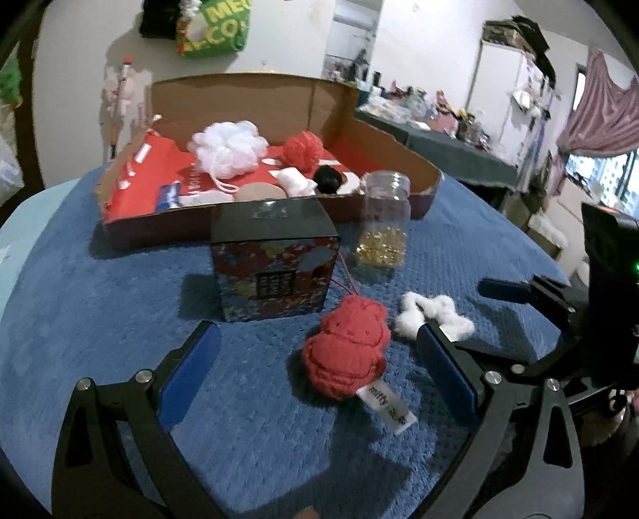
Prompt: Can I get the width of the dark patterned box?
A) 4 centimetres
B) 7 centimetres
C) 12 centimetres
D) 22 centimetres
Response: B

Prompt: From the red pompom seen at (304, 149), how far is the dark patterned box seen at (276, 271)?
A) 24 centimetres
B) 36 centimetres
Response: A

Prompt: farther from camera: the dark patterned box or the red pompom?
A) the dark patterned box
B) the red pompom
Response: B

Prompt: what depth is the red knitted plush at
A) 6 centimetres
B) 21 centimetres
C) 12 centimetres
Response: C

